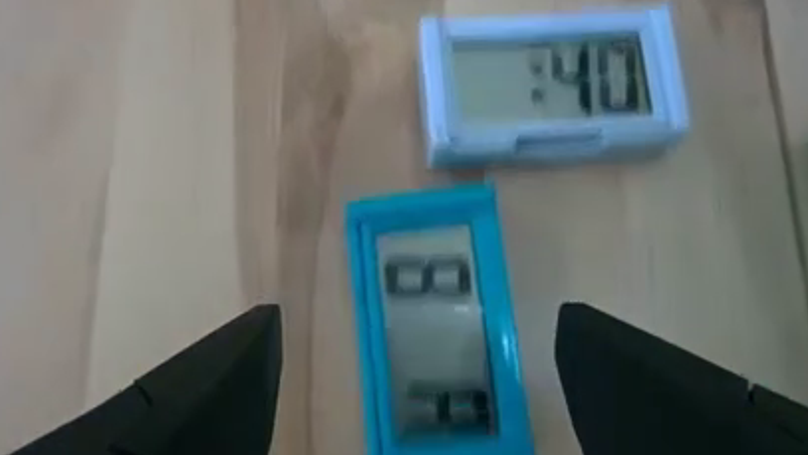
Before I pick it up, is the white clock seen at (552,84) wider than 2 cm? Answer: Yes
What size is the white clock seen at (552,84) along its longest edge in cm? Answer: ~6.2 cm
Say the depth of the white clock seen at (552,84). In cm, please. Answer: ~15.4 cm
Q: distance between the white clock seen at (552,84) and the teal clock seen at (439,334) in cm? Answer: ~6.6 cm
